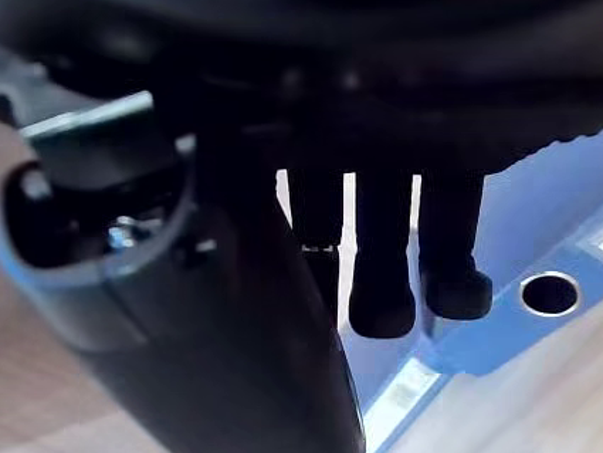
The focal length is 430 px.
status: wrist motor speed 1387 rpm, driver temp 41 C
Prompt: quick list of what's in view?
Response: black cylindrical part, dark finger-like shapes, blue object with a hole, pale brownish surface

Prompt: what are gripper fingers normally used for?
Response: grasping and holding objects

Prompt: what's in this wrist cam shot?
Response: A close-up of dark gripper parts, including a black cylindrical piece and finger-like shapes, over a blue object with a round hole on a pale brownish surface.

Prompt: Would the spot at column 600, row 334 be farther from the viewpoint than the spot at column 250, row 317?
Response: yes

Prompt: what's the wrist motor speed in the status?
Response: 1387 rpm

